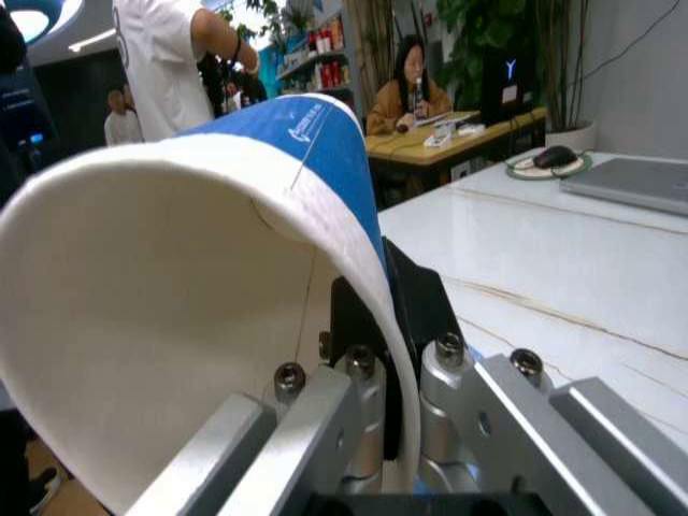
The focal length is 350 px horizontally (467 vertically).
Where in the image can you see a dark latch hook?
I can't spot any dark latch hook.
The blue-white paper cup seen at (192, 311) and the point at (635, 85): which one is nearer to the camera?
Comparing the blue-white paper cup seen at (192, 311) with the point at (635, 85), the nearer to the camera is the blue-white paper cup seen at (192, 311).
Is the point at (442, 149) farther from the camera than the point at (29, 147)? Yes or no?
No
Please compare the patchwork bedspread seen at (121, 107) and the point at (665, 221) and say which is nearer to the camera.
This photo doesn't show any patchwork bedspread.
